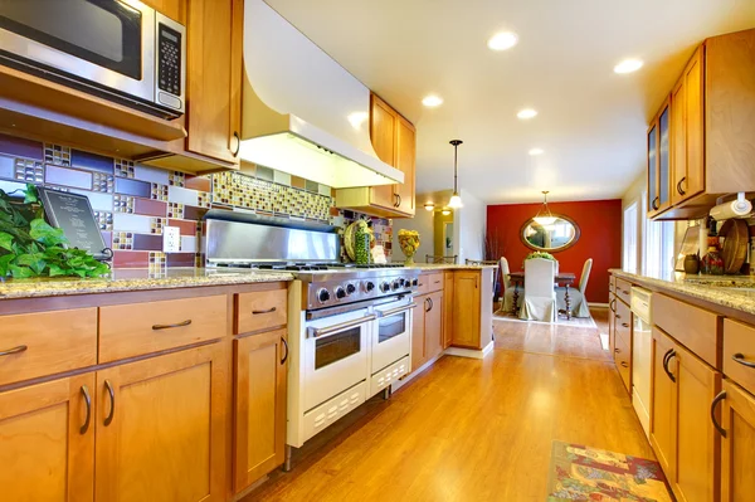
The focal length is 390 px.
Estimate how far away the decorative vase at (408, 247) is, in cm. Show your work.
Opposite edges: (403, 228), (411, 265)
Actual span ≈ 33.4 cm
Span in pixels = √((411 - 403)² + (265 - 228)²) = 38 px
Distance from the camera = focal length · actual span / span in pixels = 390 · 33.4 / 38 = 342.8 cm
